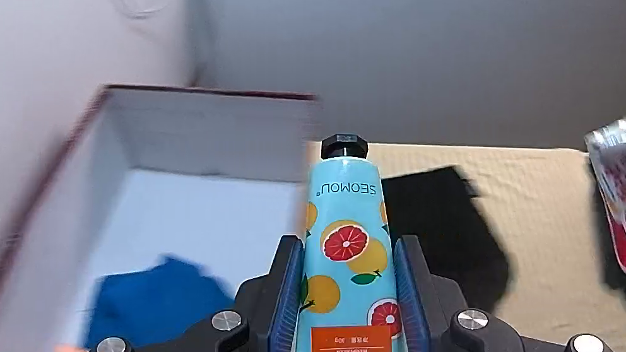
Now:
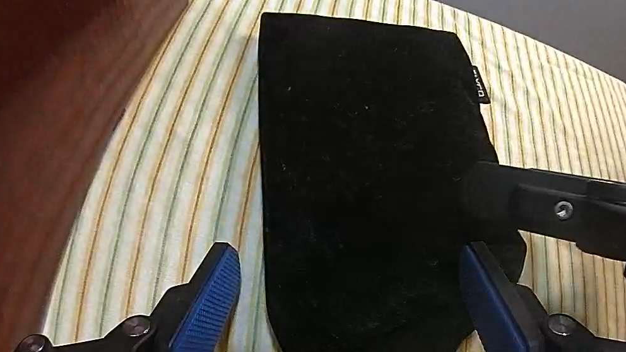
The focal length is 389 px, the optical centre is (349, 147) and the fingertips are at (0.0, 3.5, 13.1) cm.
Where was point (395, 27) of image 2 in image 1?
[420, 174]
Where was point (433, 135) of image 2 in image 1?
[457, 242]
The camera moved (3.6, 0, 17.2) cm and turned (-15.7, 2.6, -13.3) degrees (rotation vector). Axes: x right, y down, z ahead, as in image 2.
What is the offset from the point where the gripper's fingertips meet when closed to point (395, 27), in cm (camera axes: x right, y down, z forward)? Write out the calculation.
In image 1: (420, 174)
Lens distortion: too large to triangulate
Depth by eye ≈ 18.2 cm
Right of the camera ≈ 2.2 cm
Down from the camera ≈ -5.8 cm
Offset = (right, down, depth) - fingertips = (2.2, -5.8, 18.2) - (0.0, 3.5, 13.1) = (2.2, -9.3, 5.1) cm
Between the fingers? no
